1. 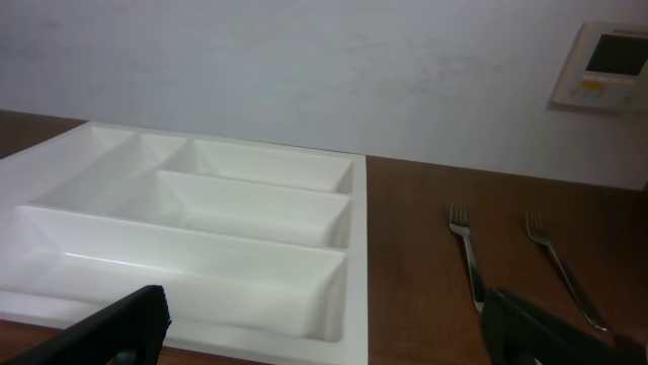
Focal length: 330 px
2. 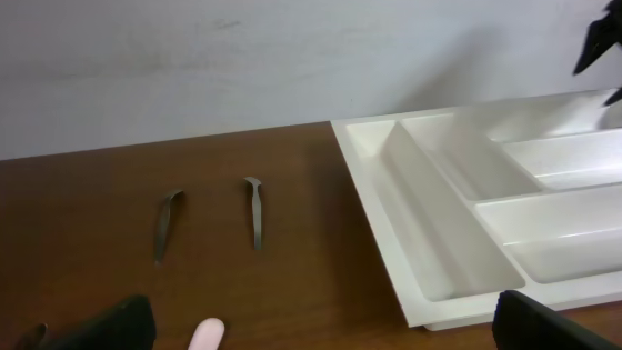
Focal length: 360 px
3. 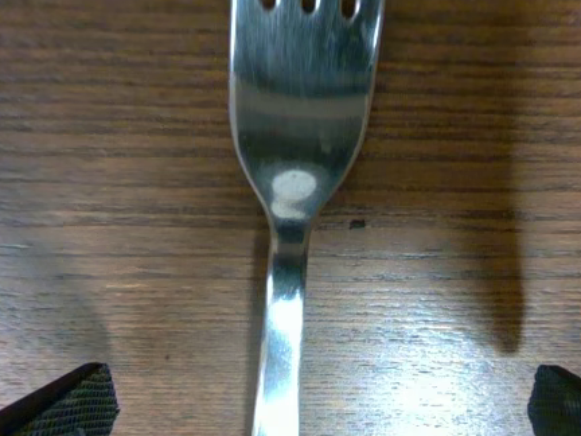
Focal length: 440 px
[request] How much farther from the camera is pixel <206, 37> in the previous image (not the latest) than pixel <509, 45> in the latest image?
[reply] 47 cm
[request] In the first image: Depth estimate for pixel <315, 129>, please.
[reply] 61 cm
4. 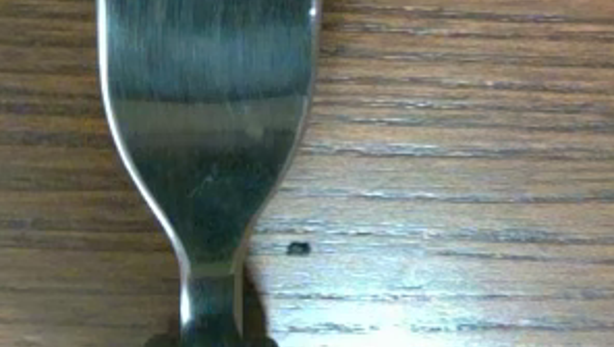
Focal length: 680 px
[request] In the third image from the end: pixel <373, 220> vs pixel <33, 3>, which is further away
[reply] pixel <33, 3>
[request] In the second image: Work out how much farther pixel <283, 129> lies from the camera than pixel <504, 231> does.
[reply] 28 cm
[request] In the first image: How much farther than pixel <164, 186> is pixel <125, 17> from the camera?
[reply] 15 cm
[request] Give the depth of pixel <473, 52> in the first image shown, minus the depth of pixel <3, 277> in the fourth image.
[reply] 44 cm
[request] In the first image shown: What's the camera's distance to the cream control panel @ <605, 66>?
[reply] 51 cm
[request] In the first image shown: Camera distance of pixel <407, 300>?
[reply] 32 cm
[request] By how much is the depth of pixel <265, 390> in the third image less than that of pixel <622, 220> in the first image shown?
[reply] 40 cm
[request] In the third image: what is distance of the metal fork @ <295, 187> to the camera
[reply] 8 cm
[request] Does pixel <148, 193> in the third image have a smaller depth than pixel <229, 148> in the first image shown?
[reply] yes
